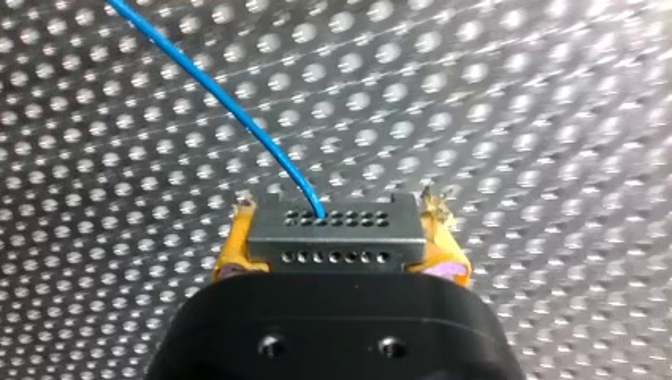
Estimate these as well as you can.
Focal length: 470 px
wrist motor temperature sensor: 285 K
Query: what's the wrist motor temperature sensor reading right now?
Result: the wrist motor temperature sensor is reading 285 K.
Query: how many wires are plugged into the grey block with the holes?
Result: just one
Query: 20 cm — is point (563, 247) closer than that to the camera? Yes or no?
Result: no
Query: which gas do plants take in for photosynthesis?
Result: carbon dioxide
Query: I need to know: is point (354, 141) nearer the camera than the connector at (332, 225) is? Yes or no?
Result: no
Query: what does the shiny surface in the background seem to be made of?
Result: it looks like it's made of metal.
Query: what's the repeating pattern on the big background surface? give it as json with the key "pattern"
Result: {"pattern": "rows of round dimples or bumps"}
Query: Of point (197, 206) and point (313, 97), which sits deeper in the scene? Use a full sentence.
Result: When point (197, 206) and point (313, 97) are compared by camera distance, the farther is point (197, 206).
